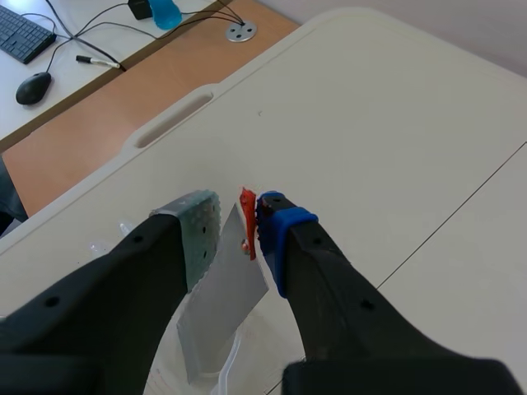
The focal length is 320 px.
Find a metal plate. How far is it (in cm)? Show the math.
Pixel: (236, 33)
Endpoints: (226, 31), (256, 31)
Span in pixels = 256 − 226 = 30 px
True span ≈ 7.4 cm
Depth = focal length × true span / span in pixels = 320 × 7.4 / 30 = 78.9 cm
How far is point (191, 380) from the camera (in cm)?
23.2
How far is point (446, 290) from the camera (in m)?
0.23
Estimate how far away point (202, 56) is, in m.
0.75
